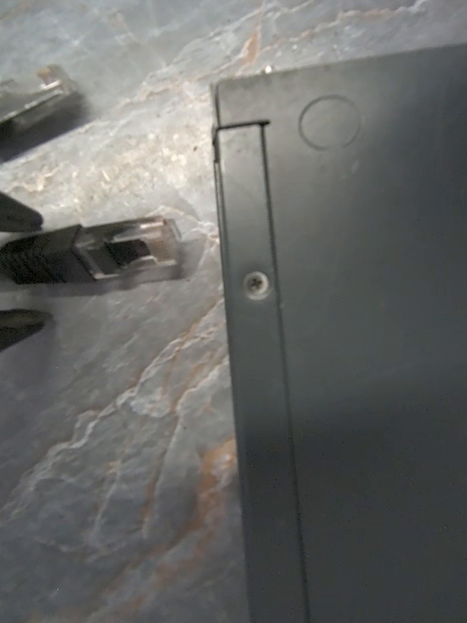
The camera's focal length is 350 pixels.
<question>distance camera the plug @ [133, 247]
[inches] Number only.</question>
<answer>3.3</answer>
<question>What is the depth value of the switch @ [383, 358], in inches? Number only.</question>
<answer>2.5</answer>
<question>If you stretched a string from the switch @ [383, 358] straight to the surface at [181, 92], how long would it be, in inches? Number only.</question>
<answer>3.3</answer>
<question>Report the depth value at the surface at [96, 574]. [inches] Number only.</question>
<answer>3.8</answer>
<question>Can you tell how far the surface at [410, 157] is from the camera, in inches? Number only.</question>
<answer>2.4</answer>
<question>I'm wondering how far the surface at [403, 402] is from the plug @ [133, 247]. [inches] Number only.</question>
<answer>2.5</answer>
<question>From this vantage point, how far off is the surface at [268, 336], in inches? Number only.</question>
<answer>2.6</answer>
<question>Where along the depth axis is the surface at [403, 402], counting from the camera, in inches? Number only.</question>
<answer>2.5</answer>
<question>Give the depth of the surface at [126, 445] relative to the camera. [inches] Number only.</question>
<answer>3.8</answer>
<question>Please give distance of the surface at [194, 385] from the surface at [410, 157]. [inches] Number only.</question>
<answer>2.7</answer>
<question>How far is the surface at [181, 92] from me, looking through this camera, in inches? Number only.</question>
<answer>3.6</answer>
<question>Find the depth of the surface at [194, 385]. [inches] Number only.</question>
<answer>3.7</answer>
